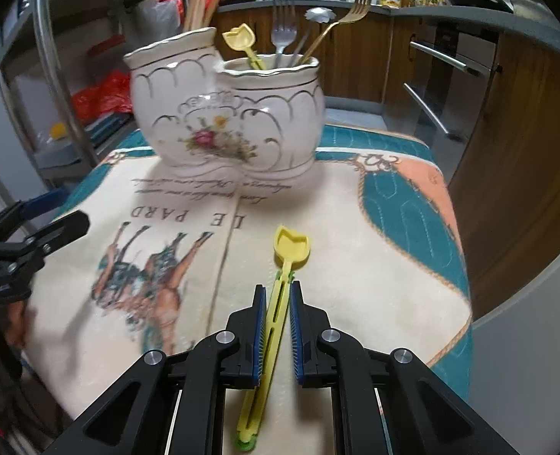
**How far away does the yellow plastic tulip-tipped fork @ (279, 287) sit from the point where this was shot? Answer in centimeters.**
13.7 centimetres

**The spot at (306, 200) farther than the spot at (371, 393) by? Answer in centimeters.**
13.8 centimetres

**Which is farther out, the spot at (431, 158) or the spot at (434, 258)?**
The spot at (431, 158)

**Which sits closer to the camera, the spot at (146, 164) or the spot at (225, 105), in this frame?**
The spot at (225, 105)

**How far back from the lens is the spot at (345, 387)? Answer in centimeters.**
5.3 centimetres

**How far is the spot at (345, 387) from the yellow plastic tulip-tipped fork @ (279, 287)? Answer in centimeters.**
8.7 centimetres

